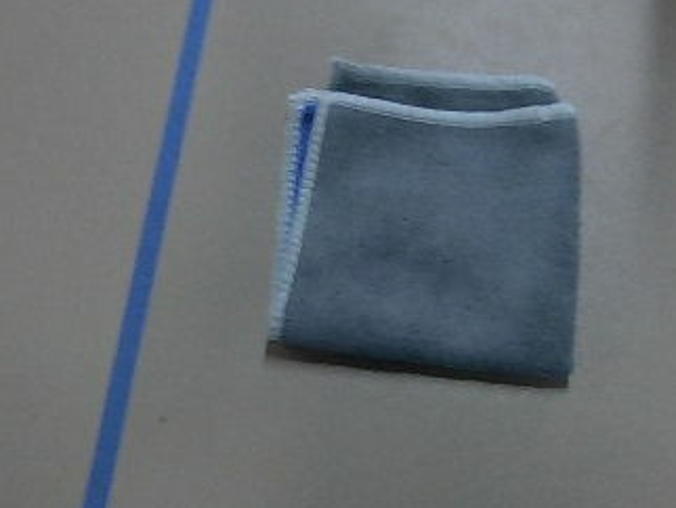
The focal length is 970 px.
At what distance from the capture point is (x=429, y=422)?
0.389 metres

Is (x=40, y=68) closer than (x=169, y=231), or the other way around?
(x=169, y=231)

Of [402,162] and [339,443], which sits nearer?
[339,443]

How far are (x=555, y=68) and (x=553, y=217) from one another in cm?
8.0

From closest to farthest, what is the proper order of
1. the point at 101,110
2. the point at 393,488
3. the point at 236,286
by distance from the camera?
the point at 393,488
the point at 236,286
the point at 101,110

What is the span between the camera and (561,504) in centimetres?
37.5

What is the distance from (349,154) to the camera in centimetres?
42.6

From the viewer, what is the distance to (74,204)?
43.2 cm

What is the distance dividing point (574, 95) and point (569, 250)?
0.264 ft

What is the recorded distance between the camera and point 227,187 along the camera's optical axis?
432 millimetres

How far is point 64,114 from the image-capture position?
0.450 m

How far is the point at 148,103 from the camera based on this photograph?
45.1 centimetres

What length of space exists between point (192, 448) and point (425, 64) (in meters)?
0.203

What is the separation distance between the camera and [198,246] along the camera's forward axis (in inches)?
16.63

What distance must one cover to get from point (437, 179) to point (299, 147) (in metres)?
0.063

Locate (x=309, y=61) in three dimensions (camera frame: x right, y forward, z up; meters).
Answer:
(-0.013, 0.455, 0.089)

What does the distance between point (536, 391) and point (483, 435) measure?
29mm

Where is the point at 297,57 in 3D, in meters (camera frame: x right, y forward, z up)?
(-0.019, 0.457, 0.091)

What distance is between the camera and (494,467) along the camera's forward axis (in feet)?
1.251

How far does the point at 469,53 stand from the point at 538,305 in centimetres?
12.8

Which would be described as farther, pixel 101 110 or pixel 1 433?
pixel 101 110

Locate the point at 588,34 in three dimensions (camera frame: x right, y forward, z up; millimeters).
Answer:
(115, 455, 100)

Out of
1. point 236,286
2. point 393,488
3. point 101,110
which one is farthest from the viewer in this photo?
point 101,110
